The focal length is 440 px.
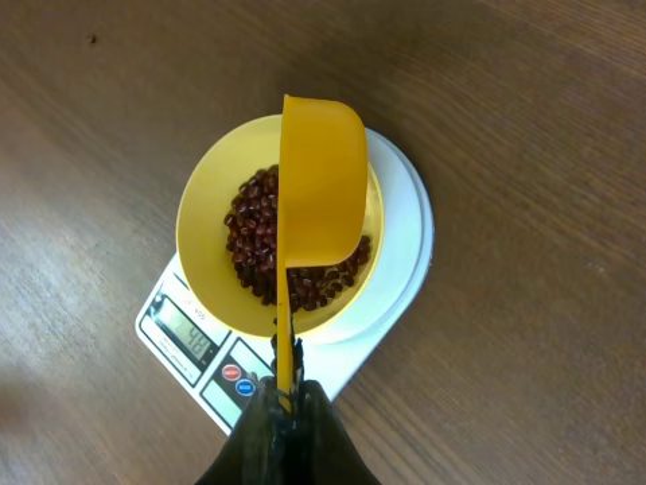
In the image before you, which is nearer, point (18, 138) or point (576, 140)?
point (576, 140)

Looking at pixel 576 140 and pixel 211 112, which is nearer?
pixel 576 140

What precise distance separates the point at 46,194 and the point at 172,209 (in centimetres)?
14.8

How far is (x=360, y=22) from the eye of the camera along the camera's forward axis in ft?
1.061

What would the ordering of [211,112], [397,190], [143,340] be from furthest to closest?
[211,112] > [143,340] > [397,190]

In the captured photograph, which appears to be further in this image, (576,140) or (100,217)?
(100,217)

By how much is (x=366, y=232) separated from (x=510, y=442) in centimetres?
15.2

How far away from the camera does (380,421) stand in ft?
0.934

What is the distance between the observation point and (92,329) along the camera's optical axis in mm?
363

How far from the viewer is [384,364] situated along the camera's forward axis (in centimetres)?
28.8

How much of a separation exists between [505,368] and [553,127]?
15.0cm

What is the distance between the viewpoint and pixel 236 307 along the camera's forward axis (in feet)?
0.819

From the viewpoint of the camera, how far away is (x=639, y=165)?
0.261 meters

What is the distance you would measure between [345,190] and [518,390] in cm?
19.7

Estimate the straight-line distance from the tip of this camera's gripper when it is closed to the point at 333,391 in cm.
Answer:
19.0

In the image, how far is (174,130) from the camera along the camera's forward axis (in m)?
0.362

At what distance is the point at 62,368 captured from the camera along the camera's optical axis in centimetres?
36.8

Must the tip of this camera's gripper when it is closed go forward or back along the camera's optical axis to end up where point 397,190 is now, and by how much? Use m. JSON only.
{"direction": "forward", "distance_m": 0.163}

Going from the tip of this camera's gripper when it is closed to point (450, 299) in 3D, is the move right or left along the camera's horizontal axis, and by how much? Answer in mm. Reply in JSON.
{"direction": "right", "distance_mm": 86}

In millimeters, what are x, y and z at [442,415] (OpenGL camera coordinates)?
(73, -107, -275)

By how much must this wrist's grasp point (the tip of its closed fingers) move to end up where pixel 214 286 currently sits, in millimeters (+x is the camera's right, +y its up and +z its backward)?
(-58, 9, -159)

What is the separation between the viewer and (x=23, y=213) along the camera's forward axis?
15.91 inches

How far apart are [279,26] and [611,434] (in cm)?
35.1

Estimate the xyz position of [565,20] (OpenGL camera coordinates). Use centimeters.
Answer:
(15.3, 14.0, -28.2)

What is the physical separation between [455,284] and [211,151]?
0.170m

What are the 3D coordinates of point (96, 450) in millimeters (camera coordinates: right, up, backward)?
(-188, -172, -348)

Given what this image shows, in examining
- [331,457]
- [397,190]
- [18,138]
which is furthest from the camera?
[18,138]
